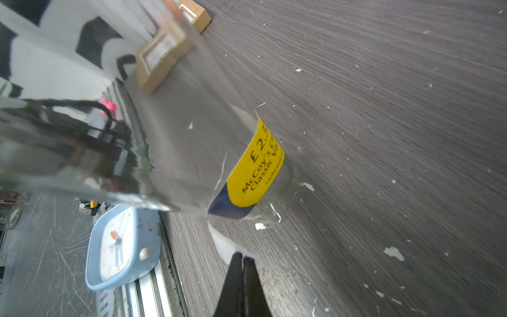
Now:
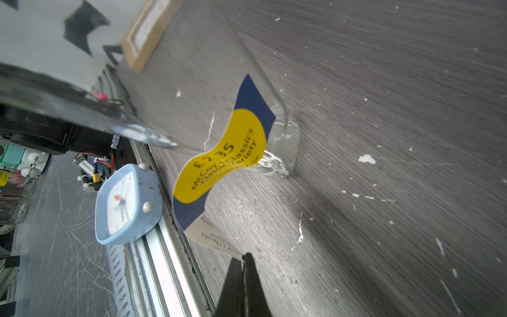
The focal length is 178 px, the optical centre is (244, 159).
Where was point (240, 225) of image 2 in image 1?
hidden
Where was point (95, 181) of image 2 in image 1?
[92, 206]
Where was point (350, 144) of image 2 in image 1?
[374, 230]
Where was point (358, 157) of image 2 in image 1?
[384, 248]
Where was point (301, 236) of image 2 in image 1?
out of view
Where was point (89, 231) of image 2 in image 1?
[79, 258]
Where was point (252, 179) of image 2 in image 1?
[259, 240]
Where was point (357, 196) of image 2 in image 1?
[382, 295]
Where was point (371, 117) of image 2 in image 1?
[400, 204]
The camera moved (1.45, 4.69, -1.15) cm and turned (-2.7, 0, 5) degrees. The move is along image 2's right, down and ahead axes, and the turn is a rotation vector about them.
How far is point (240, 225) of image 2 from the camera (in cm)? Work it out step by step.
In image 1: hidden, so can't triangulate
Estimated depth ≈ 18.2 cm
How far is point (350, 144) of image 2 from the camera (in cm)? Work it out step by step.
In image 1: (374, 230)
Lens distortion: small, but non-square pixels can throw off triangulation
Estimated depth ≈ 14.9 cm
